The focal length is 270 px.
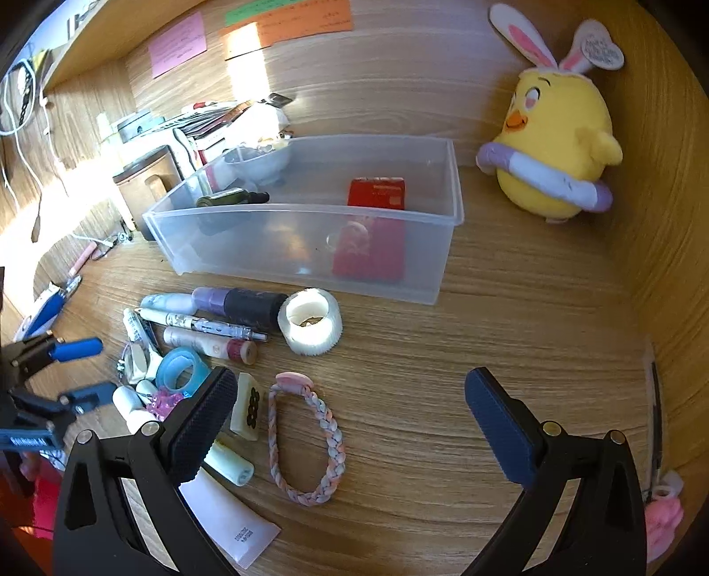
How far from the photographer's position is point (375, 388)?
150mm

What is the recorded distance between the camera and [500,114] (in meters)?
0.272

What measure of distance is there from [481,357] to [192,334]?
0.196m

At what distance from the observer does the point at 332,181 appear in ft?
0.969

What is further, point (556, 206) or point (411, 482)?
point (556, 206)

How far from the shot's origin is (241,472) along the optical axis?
10.8 centimetres

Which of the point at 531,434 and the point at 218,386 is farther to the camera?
the point at 218,386

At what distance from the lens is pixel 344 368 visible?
6.34 inches

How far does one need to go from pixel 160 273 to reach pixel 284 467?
252 millimetres

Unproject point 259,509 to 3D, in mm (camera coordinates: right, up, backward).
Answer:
(-48, -114, -105)

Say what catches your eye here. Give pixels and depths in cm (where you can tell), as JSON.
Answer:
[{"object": "white tape roll", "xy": [310, 324]}, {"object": "yellow chick plush", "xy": [554, 133], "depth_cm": 16.0}, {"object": "braided bracelet", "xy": [306, 439]}, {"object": "red packet", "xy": [377, 195], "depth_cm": 24.9}]

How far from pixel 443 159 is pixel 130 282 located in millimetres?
381

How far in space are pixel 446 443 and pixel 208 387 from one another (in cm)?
11.7

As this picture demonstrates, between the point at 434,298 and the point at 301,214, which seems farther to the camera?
the point at 434,298

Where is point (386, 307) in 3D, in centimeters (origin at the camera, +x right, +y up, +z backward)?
(2.6, -1.0, -18.9)

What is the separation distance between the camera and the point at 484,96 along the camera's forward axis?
260 millimetres

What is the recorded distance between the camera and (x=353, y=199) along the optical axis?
253mm

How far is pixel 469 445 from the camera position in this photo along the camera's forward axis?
0.118 meters
